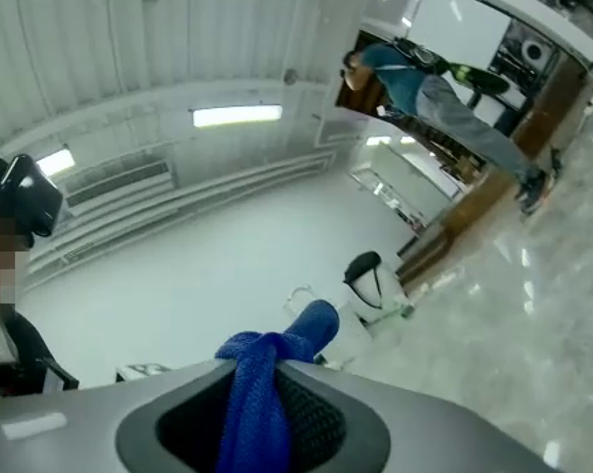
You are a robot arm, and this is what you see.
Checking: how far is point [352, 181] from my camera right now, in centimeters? 441.3 cm.
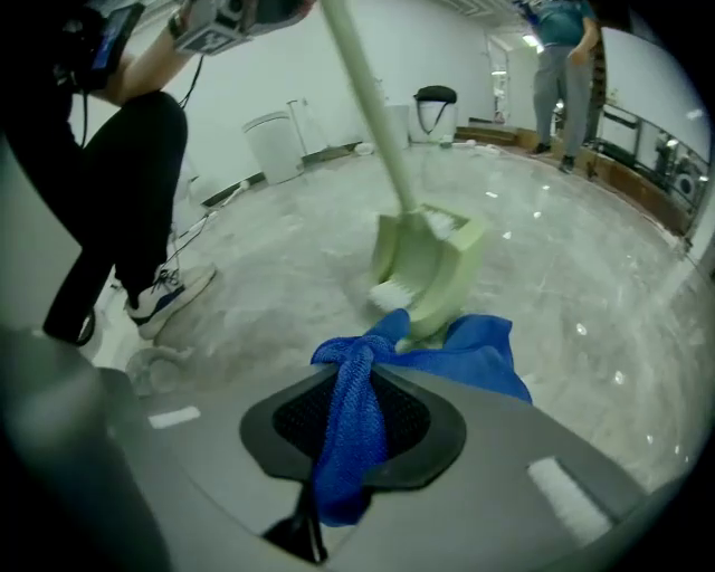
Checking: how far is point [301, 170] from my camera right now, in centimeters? 112.4 cm.
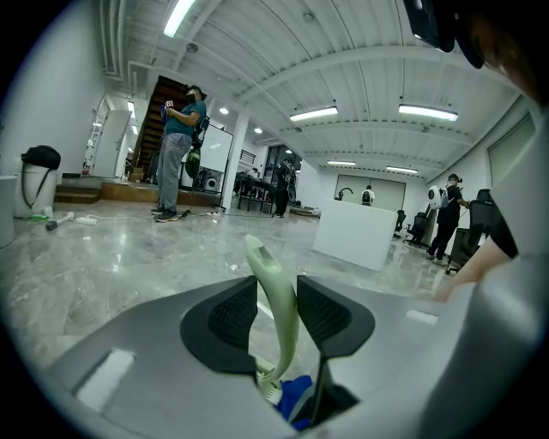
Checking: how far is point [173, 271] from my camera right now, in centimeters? 52.2 cm.
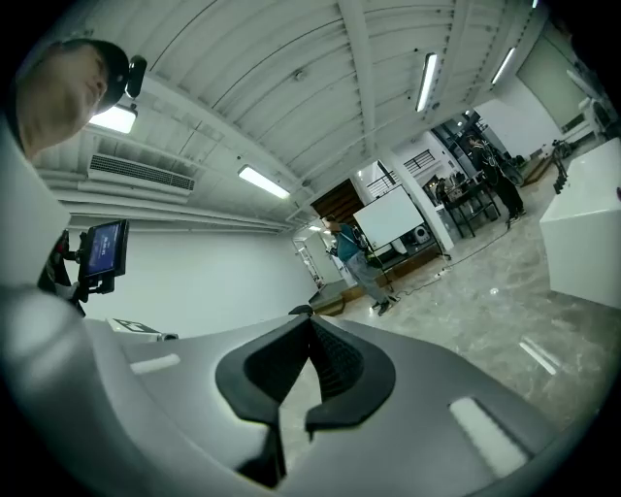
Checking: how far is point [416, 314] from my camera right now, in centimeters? 140.3 cm.
